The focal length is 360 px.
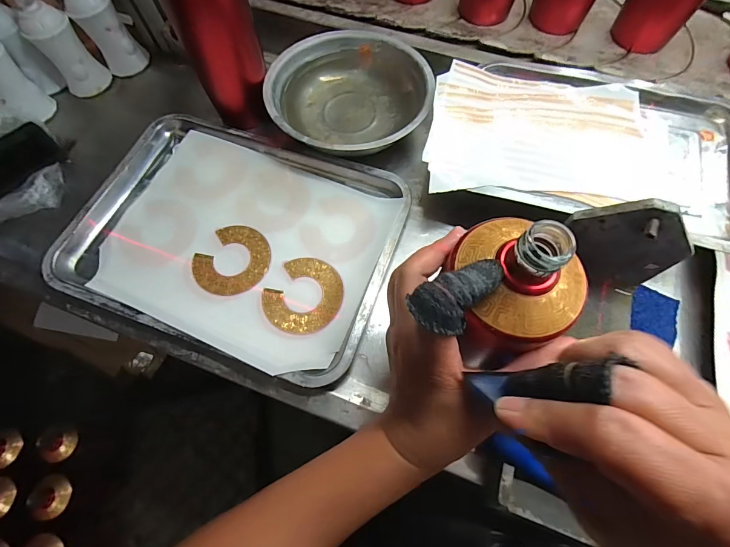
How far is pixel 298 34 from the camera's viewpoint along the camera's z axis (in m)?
0.519

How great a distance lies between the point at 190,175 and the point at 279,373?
0.276 metres

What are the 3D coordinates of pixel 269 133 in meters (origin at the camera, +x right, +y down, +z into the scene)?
(-0.121, -0.178, 0.461)

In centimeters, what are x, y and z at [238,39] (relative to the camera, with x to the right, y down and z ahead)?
(-14.0, -25.9, 40.2)

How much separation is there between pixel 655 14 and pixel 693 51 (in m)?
0.089

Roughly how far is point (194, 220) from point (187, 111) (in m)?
0.258

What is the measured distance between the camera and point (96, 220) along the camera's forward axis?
418 millimetres

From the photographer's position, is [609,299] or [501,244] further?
[609,299]

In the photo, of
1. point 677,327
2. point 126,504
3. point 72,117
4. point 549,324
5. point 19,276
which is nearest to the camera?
point 549,324

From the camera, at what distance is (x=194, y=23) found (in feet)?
1.226

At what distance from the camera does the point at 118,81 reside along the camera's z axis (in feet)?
1.752

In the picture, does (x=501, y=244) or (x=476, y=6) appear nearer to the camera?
(x=501, y=244)

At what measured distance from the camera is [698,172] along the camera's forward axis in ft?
1.269

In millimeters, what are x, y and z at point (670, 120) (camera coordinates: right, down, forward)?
(350, -175, 416)

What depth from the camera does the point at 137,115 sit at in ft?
1.789

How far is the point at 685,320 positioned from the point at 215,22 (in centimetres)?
56.7

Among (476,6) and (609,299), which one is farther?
(476,6)

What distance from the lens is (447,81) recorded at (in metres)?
0.421

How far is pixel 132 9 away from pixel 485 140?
0.504 m

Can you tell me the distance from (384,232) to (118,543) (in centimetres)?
93.3

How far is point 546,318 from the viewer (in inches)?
7.71

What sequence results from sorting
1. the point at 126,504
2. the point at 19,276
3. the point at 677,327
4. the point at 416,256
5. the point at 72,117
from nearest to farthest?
the point at 416,256
the point at 677,327
the point at 19,276
the point at 72,117
the point at 126,504

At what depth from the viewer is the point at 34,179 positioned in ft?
1.454
